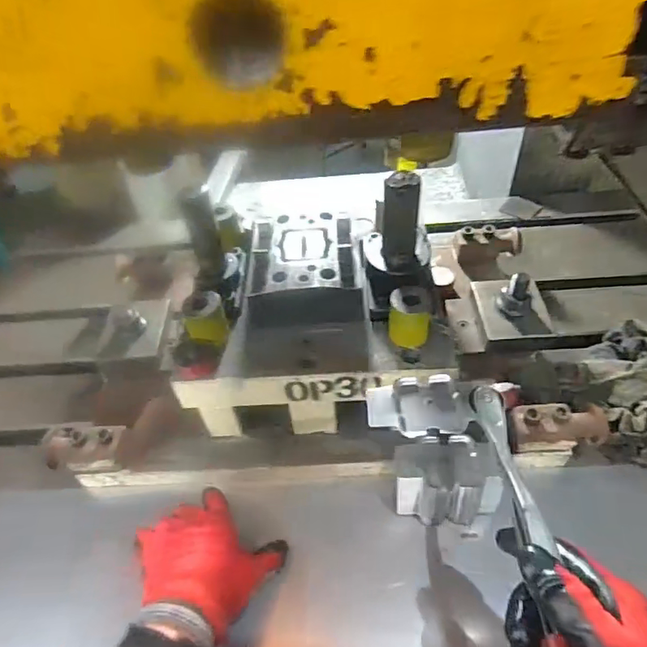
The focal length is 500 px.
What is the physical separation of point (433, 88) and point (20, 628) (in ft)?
2.270

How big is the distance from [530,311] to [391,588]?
34.4cm

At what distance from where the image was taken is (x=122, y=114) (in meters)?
0.185

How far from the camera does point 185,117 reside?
0.610 feet

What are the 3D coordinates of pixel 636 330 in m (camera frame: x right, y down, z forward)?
(0.394, 0.010, 0.644)

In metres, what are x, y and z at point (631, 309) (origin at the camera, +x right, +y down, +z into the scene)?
(0.455, -0.020, 0.753)

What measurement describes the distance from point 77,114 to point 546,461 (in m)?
0.546

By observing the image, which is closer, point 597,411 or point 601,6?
point 601,6

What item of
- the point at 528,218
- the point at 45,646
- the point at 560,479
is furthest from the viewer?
the point at 528,218

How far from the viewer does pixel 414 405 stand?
435mm

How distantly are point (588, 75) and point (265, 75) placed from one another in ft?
0.370

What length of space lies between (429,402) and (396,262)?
178mm

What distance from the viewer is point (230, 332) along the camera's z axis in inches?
21.31

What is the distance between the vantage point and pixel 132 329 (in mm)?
642

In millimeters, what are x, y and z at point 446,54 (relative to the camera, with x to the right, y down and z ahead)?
(42, -91, 173)

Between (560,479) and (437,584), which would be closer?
(437,584)

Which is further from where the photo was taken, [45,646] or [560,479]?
[560,479]

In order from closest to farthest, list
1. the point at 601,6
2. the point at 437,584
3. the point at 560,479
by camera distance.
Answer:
the point at 601,6 → the point at 437,584 → the point at 560,479

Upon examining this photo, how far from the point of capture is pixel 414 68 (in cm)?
17.6

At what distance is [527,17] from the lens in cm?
16.6

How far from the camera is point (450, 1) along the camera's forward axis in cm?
16.2

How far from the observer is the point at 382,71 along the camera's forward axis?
0.176 meters

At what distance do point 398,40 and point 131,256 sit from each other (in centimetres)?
66.8
